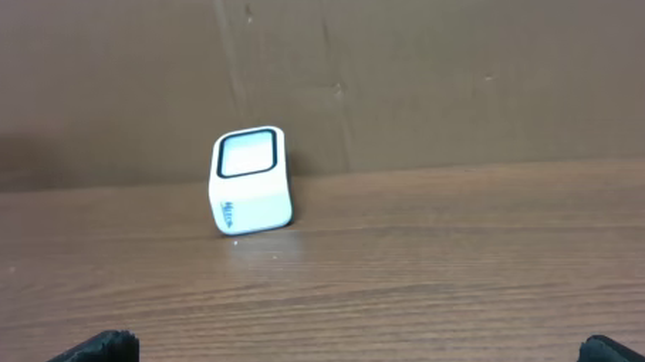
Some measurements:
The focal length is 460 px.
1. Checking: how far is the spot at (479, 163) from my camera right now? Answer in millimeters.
The spot at (479, 163) sits about 610 mm away.
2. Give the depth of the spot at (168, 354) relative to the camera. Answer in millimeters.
The depth is 381 mm.
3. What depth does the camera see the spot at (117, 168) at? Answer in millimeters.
The camera is 774 mm from the spot at (117, 168).
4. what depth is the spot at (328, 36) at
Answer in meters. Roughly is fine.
About 0.59 m from the camera.
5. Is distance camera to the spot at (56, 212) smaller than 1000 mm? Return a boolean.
True
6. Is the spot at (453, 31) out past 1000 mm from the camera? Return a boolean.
False
